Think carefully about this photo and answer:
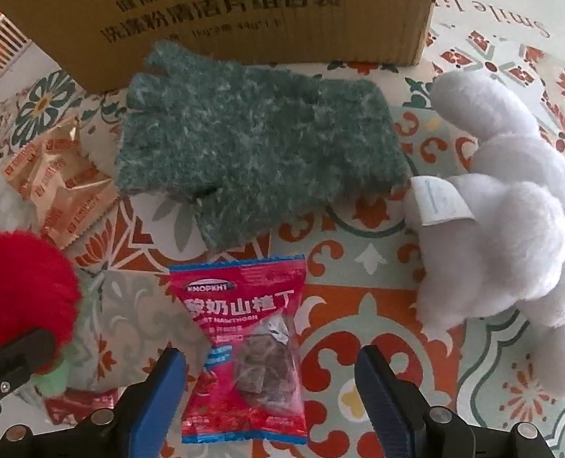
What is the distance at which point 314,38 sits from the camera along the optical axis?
15.5 cm

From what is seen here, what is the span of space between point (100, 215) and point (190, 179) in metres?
0.078

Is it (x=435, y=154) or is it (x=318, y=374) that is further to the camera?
(x=435, y=154)

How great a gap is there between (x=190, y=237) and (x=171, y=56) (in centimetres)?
9.3

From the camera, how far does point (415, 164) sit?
0.492 ft

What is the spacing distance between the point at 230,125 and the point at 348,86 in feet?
0.192

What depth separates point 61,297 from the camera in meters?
0.128

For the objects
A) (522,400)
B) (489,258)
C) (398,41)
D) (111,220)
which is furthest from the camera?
(111,220)

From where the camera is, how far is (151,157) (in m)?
0.128

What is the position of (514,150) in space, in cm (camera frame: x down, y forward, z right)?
(-3.3, 9.7, 8.9)

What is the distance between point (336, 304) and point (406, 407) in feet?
0.214

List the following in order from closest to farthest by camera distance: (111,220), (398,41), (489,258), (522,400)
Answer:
(489,258) < (522,400) < (398,41) < (111,220)

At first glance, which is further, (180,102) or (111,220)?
(111,220)

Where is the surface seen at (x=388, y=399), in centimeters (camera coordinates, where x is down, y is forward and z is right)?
(4.8, 8.0, 3.1)

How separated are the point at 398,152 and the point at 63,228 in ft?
0.599

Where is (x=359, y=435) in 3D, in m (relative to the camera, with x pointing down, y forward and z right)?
(0.090, 0.118, 0.036)

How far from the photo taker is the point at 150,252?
0.519 feet

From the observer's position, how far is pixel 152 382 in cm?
8.5

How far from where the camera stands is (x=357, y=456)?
115 mm

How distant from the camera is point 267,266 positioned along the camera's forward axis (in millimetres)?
131

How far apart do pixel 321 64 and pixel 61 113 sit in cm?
21.0

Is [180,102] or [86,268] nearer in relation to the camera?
[180,102]

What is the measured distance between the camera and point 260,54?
6.78 inches
